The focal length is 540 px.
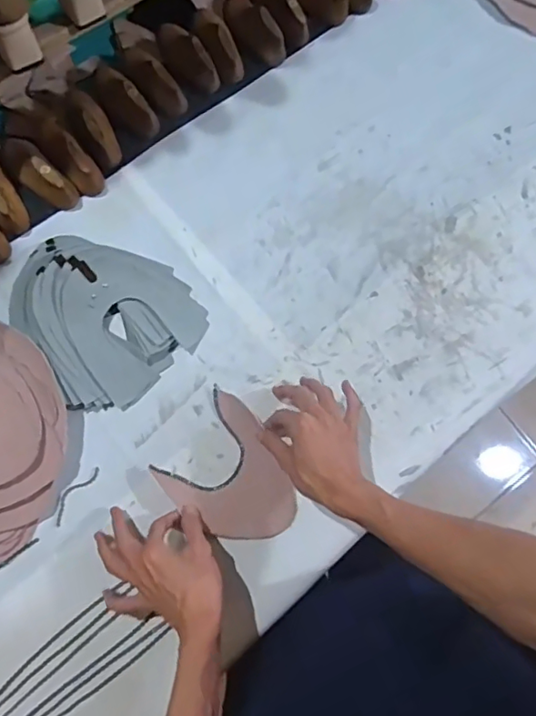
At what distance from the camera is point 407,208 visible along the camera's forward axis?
771mm

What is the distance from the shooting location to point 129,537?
1.930 ft

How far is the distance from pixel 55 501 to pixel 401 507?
0.403m

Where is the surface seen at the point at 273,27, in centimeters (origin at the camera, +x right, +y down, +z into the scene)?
(0.8, -48.0, 76.8)

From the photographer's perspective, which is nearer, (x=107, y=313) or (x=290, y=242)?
(x=107, y=313)

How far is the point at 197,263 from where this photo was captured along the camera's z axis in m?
0.730

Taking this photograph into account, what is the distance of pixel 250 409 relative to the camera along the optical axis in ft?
2.261

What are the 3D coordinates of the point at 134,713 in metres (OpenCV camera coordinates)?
(-0.144, 0.381, 0.596)

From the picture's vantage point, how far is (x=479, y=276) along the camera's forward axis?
753 mm

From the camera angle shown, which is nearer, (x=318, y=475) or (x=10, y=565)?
(x=318, y=475)

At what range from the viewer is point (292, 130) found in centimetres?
79.1

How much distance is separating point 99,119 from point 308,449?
0.527 meters

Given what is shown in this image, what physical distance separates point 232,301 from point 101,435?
240 mm

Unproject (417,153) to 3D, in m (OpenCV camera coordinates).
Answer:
(0.224, -0.307, 0.812)

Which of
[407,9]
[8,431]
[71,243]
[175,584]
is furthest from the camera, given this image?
[407,9]

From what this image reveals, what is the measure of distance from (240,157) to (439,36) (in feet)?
1.250

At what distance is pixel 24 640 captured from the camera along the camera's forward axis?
2.019ft

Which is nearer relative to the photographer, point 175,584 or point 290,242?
point 175,584

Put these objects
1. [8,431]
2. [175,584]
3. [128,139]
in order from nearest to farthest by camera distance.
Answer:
[175,584] < [8,431] < [128,139]

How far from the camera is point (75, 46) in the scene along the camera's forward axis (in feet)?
3.166

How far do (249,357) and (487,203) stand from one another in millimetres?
411

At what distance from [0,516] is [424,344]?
56.6 centimetres

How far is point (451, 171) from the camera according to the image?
0.799m
